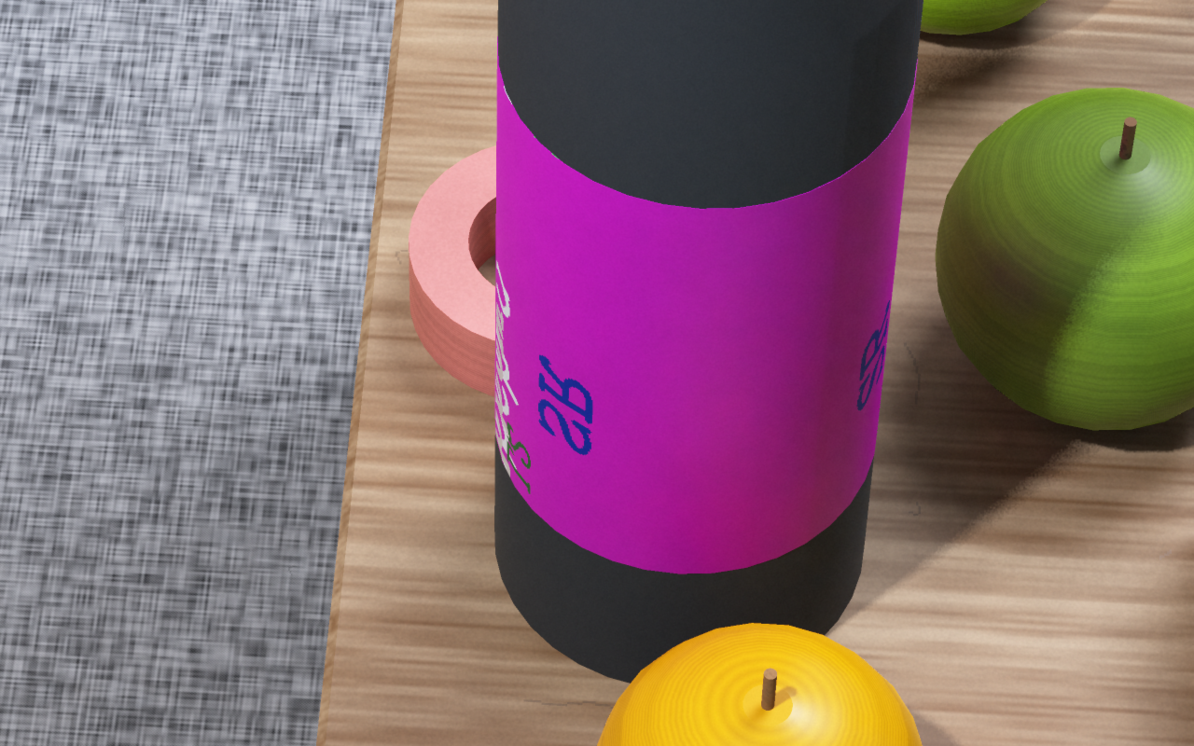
How far back from the lens is the surface at <835, 80> (centimetres)? Reply in plain English.
From where the picture was taken, the surface at <835, 80> is about 83.8 centimetres away.

What distance is the surface at <1068, 295> from the camera at (centimetres)? Reply in plain English.
The estimated depth of the surface at <1068, 295> from the camera is 97.0 centimetres.

Roughly how far is the surface at <835, 80> from the surface at <173, 588> in the actual scene (centimetres)? Reply in plain English.
Measured in 3D, the distance from the surface at <835, 80> to the surface at <173, 588> is 98.3 centimetres.

Range to the surface at <533, 236> (centimetres)? Reply in plain English.
Seen from the camera, the surface at <533, 236> lies at a depth of 88.6 centimetres.

Which of the surface at <758, 170> or the surface at <173, 588> is the shorter distance from the camera? Reply in plain English.
In this photo, of the surface at <758, 170> and the surface at <173, 588>, the one closer to the camera is the surface at <758, 170>.

